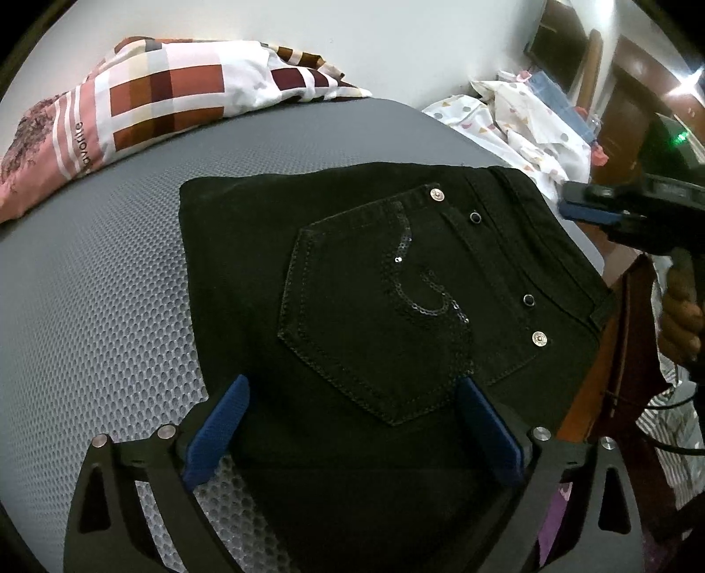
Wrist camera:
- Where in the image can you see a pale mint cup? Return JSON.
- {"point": null}
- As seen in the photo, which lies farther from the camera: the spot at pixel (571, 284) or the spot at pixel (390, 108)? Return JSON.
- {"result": "spot at pixel (390, 108)"}
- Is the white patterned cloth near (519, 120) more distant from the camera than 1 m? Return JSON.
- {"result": false}
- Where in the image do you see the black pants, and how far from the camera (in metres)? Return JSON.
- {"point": [374, 287], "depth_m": 0.15}
